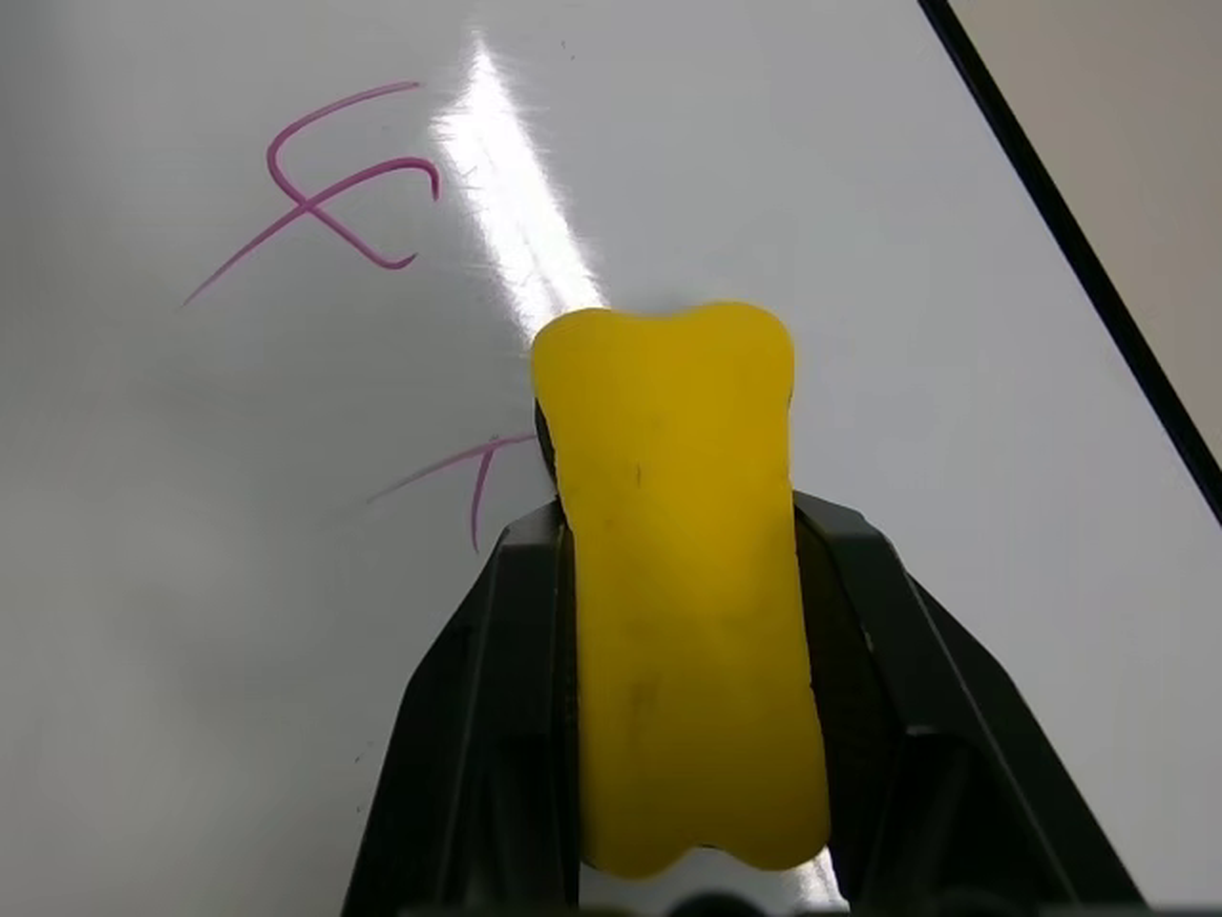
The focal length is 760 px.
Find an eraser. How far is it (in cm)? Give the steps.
Pixel: (678, 575)
Edge pixels: (659, 315), (701, 845)
Size in pixels = √((701 - 659)² + (845 - 315)²) = 532 px
True size ≈ 5.9 cm
Distance = focal length × true size / size in pixels = 760 × 5.9 / 532 = 8.4 cm
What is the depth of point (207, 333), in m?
0.119
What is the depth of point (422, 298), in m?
0.124
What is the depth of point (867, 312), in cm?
13.0
